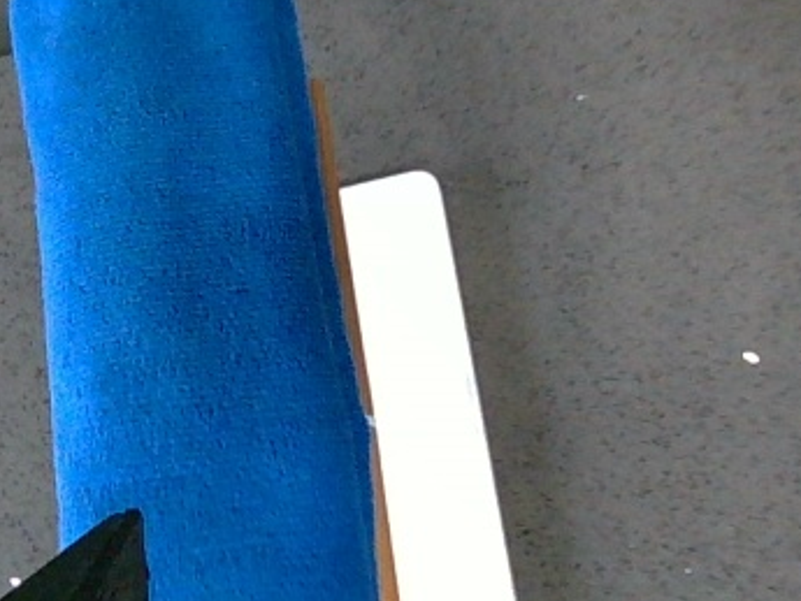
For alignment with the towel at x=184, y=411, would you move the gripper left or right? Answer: Pretty sure it's left.
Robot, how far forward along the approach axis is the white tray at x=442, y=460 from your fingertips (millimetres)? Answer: About 238 mm.
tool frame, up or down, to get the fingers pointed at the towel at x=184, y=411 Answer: The gripper should go down.
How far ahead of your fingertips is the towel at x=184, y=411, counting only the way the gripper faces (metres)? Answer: Approx. 0.126 m.
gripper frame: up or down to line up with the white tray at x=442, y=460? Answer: Move down.
